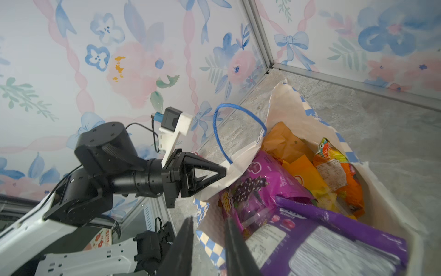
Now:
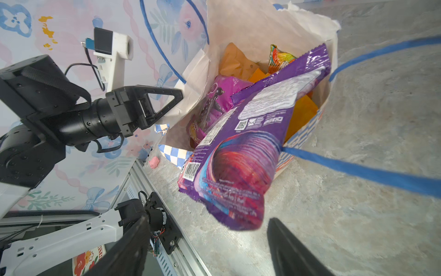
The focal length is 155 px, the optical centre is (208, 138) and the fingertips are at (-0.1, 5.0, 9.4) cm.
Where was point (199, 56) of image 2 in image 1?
[251, 144]
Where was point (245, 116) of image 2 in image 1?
[298, 270]
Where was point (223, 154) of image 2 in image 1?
out of view
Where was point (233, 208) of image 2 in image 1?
out of view
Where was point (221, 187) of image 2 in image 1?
out of view
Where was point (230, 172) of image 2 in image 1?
out of view
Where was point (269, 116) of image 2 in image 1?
out of view
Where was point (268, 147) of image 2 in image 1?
out of view
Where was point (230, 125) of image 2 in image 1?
[279, 267]
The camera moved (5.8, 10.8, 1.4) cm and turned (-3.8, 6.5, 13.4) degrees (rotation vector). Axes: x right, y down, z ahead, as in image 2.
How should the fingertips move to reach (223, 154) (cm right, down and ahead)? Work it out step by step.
Same point in image 1: out of view, so can't triangulate
Depth ≈ 13.5 cm
Right of the camera = (x - centre x) · depth / focal length = (223 - 208) · 13.5 / 155 = 1.3 cm
Down from the camera = (y - centre y) · depth / focal length = (154 - 138) · 13.5 / 155 = 1.4 cm
Offset = (right, down, depth) - fingertips = (1.3, 1.4, 13.5) - (-0.1, 5.0, 9.4) = (1.4, -3.6, 4.1) cm
If I closed now, would that point be between the fingertips? no
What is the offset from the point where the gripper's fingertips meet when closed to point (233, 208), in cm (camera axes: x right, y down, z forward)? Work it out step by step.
Same point in image 1: out of view, so can't triangulate
Depth ≈ 9.7 cm
Right of the camera ≈ 1.6 cm
Down from the camera ≈ 4.2 cm
Offset = (right, down, depth) - fingertips = (1.6, 4.2, 9.7) - (-0.1, 5.0, 9.4) = (1.7, -0.8, 0.3) cm
If I closed now, would that point be between the fingertips? maybe
